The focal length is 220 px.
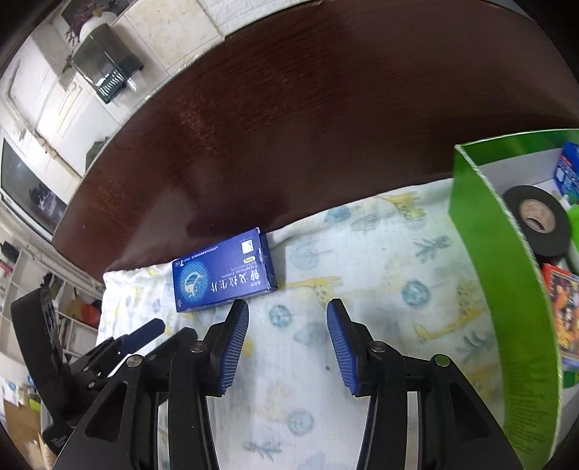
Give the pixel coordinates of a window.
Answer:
(29, 195)

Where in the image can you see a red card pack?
[563, 306]

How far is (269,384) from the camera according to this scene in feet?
0.48

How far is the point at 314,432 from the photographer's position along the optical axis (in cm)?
11.3

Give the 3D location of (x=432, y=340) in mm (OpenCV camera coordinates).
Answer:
(96, 64, 114)

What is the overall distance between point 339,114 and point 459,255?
13.4 cm

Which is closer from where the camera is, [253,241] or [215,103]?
[215,103]

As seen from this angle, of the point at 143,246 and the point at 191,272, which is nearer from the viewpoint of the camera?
the point at 191,272

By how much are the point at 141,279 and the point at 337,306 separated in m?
0.28

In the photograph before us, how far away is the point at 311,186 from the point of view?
0.17 m

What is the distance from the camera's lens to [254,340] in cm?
17.0

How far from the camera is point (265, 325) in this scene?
0.567 feet

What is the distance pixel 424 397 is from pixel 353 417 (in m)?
0.08

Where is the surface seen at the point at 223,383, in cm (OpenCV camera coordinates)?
(-2.4, 5.2, 7.0)

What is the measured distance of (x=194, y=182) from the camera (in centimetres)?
16.5

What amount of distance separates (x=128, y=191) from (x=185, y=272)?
0.329ft

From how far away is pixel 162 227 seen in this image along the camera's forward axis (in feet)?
0.69

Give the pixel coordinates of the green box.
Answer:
(503,274)

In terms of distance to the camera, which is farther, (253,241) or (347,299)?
(253,241)

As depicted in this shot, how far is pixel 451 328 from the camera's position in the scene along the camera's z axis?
0.11 meters
